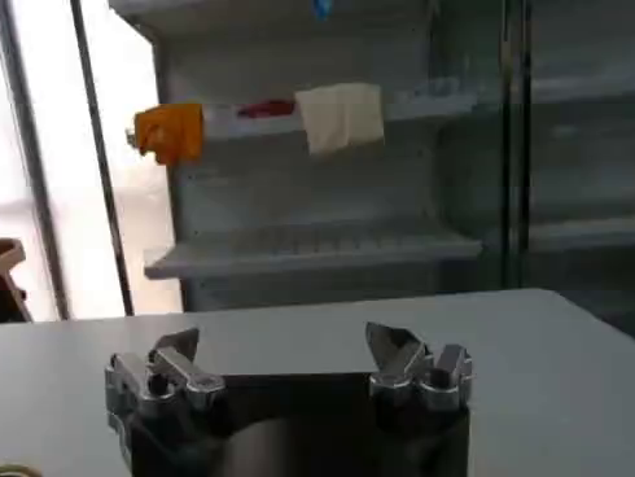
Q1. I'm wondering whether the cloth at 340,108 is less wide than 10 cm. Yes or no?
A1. No.

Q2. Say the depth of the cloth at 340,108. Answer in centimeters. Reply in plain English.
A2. 106.8 cm, roughly.

